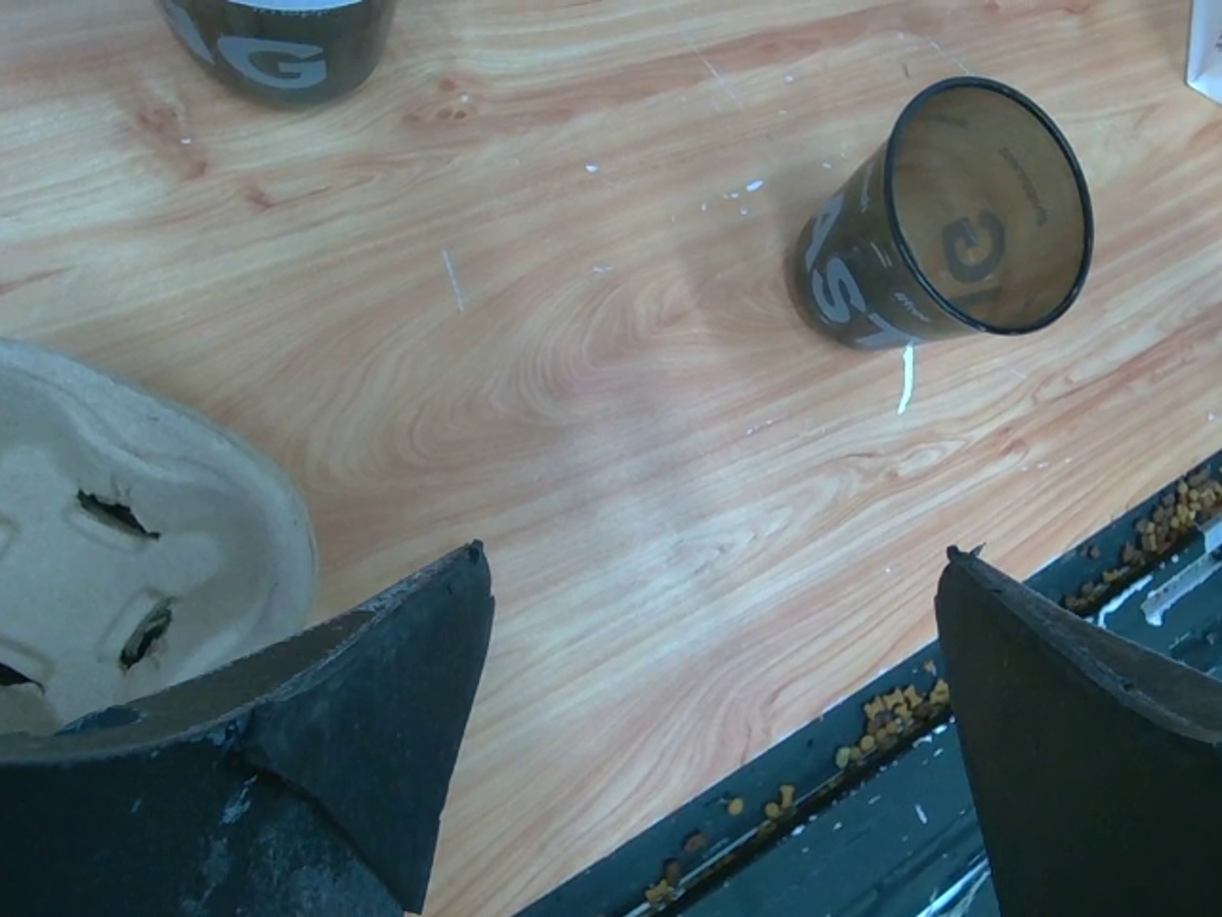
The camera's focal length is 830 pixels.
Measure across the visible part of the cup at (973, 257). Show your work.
Actual size ≈ 8.3 cm
Endpoints: (863, 163), (1049, 322)
Size in the image = √((1049 - 863)² + (322 - 163)²) = 245 px
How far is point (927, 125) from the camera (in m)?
0.294
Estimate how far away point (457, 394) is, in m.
0.292
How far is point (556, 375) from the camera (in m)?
0.307
